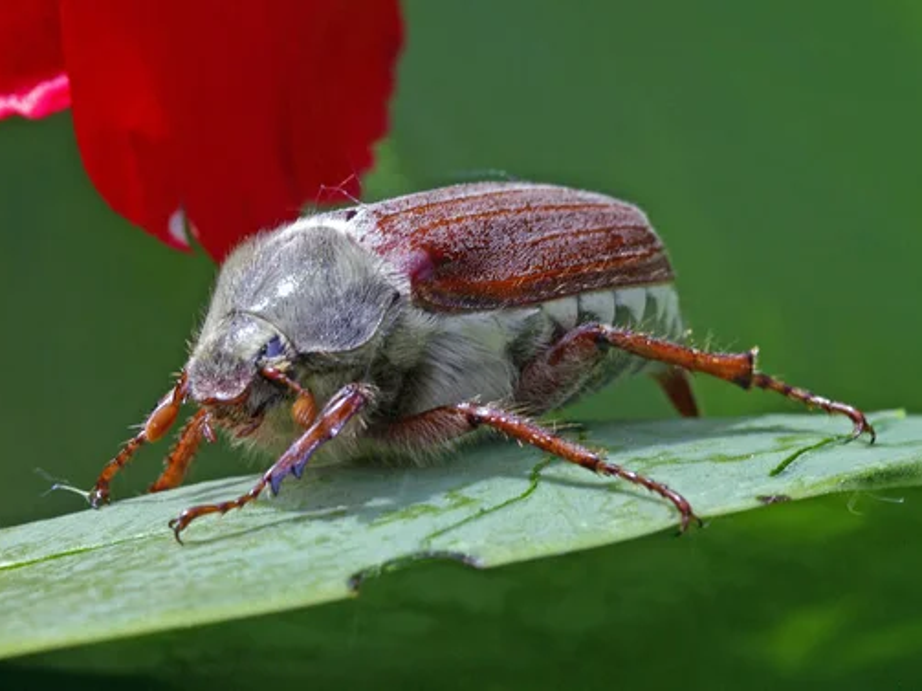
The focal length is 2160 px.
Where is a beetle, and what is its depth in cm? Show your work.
Position in the image: (437, 336)
Endpoints: (101, 473), (855, 407)
Apparent size = sqrt((855 - 101)^2 + (473 - 407)^2) = 757 px
Real size: about 3.4 cm
Distance = focal length * real size / apparent size = 2160 * 3.4 / 757 = 9.7 cm
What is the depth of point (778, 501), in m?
0.073
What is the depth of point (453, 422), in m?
0.094
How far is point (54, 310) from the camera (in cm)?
10.7
